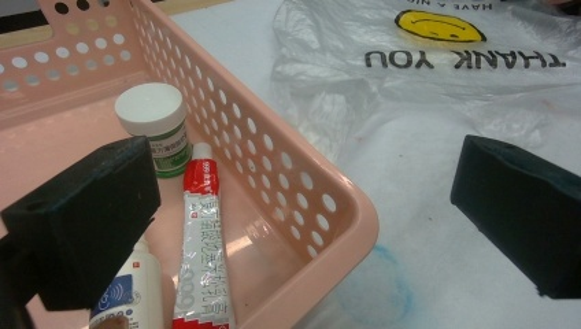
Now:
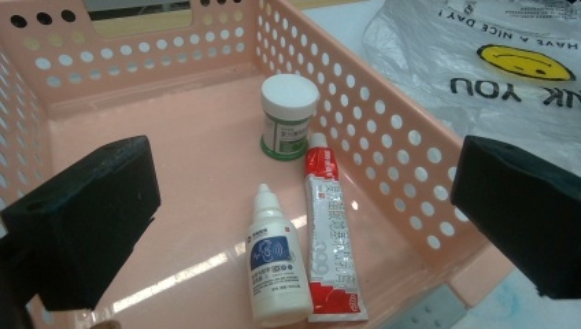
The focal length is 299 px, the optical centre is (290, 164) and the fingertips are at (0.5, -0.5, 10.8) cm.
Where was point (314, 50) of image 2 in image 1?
[178, 53]
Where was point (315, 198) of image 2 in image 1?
[188, 218]
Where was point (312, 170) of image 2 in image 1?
[188, 187]
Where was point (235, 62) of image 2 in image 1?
[124, 72]
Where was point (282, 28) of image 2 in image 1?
[152, 31]
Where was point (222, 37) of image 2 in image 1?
[99, 47]
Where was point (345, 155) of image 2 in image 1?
[230, 163]
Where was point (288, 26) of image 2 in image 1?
[155, 29]
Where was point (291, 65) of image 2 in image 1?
[169, 71]
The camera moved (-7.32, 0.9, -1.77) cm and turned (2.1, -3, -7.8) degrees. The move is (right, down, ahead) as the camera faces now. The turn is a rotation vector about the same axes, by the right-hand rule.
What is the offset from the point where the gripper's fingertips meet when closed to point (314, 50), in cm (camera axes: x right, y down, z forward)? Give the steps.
Match in image 1: (178, 53)
Lens distortion: small
Without the rotation = (178, 53) rotated by (-2.1, 3, 7.8) degrees = (212, 54)
Parallax in x = 212 - 314 = -102 px
Pixels from centre = 212 - 290 = -78 px
Depth = (focal length * move right - pixels from centre * move ahead) / parallax = (299 * (-7.32) - (-78) * (-1.77)) / (-102) = (-2188.68 - 138.06) / (-102) = -2326.74 / (-102) = 22.8 cm
Right of the camera = (x - centre x) * depth / focal length = (314 - 290) * 22.8 / 299 = 1.8 cm
Down from the camera = (y - centre y) * depth / focal length = (50 - 164) * 22.8 / 299 = -8.7 cm
From the fingertips = (right, down, depth) - fingertips = (1.8, -8.7, 22.8) - (0.5, -0.5, 10.8) = (1.3, -8.2, 12.0) cm
Would the fingertips close on that exact spot? no
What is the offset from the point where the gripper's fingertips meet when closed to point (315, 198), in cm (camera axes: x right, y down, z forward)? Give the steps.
Match in image 1: (188, 218)
Lens distortion: small
Without the rotation = (188, 218) rotated by (-2.1, 3, 7.8) degrees = (198, 215)
Parallax in x = 198 - 315 = -117 px
Pixels from centre = 198 - 290 = -92 px
Depth = (focal length * move right - pixels from centre * move ahead) / parallax = (299 * (-7.32) - (-92) * (-1.77)) / (-117) = (-2188.68 - 162.84) / (-117) = -2351.52 / (-117) = 20.1 cm
Right of the camera = (x - centre x) * depth / focal length = (315 - 290) * 20.1 / 299 = 1.7 cm
Down from the camera = (y - centre y) * depth / focal length = (198 - 164) * 20.1 / 299 = 2.3 cm
From the fingertips = (right, down, depth) - fingertips = (1.7, 2.3, 20.1) - (0.5, -0.5, 10.8) = (1.2, 2.8, 9.3) cm
Would the fingertips close on that exact spot? no
